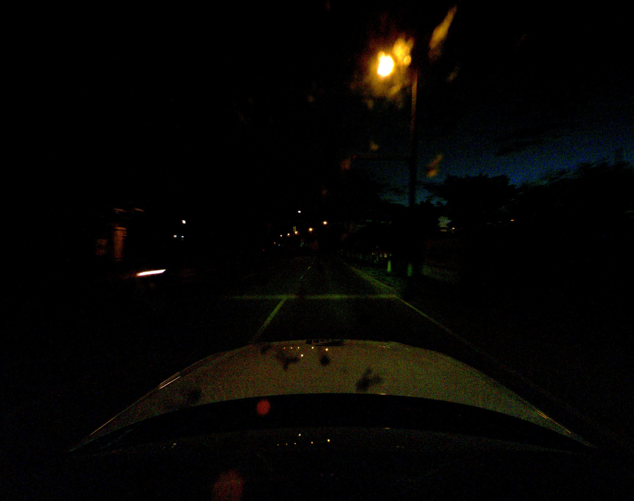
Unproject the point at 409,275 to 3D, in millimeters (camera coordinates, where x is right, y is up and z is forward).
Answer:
(4224, -1264, 11384)

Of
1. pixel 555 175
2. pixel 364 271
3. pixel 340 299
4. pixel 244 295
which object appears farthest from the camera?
pixel 555 175

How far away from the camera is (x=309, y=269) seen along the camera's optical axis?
17.4 metres

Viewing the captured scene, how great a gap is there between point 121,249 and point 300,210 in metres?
29.5

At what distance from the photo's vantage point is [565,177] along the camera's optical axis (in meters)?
17.4

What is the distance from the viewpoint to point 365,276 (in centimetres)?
1332

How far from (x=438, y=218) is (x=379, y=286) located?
35.9 m

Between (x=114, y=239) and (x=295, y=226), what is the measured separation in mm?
37317

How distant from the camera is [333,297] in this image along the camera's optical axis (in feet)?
24.2

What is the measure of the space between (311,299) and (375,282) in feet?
14.2

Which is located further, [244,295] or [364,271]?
[364,271]

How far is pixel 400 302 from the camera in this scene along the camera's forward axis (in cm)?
669

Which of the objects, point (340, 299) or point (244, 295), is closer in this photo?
point (340, 299)

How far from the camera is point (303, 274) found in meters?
14.6

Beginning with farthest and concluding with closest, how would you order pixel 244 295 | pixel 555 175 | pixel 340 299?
pixel 555 175 > pixel 244 295 > pixel 340 299

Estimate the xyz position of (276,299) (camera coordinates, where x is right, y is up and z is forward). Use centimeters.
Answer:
(-133, -149, 708)

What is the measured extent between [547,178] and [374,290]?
19563mm

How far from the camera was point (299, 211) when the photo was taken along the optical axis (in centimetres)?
4162

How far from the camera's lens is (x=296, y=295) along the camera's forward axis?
781cm

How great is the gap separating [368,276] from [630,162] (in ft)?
58.0

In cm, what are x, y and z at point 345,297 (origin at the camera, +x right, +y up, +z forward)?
(73, -149, 734)

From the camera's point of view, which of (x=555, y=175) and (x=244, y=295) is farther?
(x=555, y=175)

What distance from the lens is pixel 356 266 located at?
19.0m
